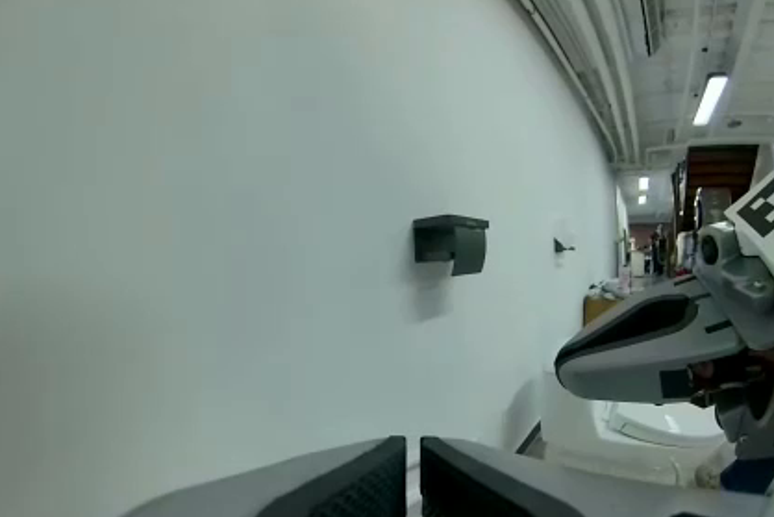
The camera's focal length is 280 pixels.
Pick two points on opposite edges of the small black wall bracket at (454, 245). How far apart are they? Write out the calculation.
Actual size ≈ 16.9 cm
Opposite edges: (413, 245), (486, 245)
Size in the image = 486 − 413 = 73 px
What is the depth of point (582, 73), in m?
1.756
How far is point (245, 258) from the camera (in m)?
0.384
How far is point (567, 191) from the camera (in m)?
1.565
